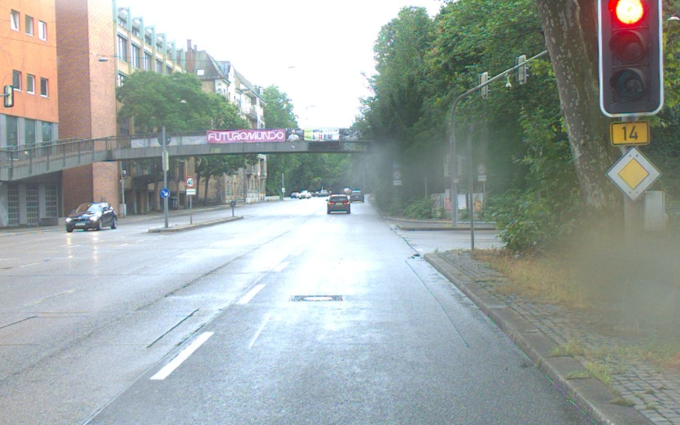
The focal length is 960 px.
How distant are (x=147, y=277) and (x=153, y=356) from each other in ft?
33.8

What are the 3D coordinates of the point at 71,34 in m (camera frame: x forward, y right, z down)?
(77.78, -21.78, -13.76)

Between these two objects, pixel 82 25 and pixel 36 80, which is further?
pixel 82 25

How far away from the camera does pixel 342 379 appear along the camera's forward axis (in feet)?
26.9

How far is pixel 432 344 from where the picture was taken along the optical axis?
32.9ft

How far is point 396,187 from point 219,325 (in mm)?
58019

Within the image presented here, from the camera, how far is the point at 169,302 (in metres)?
14.3

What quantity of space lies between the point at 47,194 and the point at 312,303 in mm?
60757

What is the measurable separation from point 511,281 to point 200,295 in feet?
16.1

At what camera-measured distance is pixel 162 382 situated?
26.0 feet

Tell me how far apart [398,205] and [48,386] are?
55157 millimetres

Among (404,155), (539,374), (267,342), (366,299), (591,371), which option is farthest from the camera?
(404,155)

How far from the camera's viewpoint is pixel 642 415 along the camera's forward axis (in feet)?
20.8

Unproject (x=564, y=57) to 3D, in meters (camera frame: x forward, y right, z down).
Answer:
(22.42, 5.31, -3.48)

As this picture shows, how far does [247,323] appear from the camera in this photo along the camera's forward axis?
11679 mm

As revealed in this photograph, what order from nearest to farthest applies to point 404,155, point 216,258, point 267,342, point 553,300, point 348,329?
point 267,342
point 348,329
point 553,300
point 216,258
point 404,155

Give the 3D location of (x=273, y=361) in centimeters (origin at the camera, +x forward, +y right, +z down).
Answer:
(897, -62, 133)

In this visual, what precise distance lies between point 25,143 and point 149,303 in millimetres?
56585

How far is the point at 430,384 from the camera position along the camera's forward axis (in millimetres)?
8008

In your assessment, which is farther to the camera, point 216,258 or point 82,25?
point 82,25

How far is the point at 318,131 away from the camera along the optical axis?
7462 cm

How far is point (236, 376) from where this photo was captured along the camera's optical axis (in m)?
8.28

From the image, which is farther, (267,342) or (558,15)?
(558,15)
